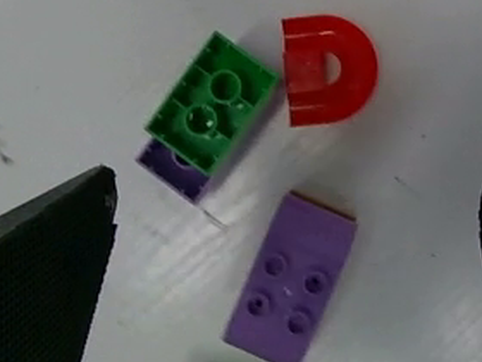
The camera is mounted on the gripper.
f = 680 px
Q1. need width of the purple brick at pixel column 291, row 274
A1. 31 mm

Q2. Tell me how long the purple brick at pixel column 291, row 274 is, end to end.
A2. 61 mm

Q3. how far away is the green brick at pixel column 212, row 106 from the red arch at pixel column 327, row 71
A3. 56 mm

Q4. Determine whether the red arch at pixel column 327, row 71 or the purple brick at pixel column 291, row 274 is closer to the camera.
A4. The purple brick

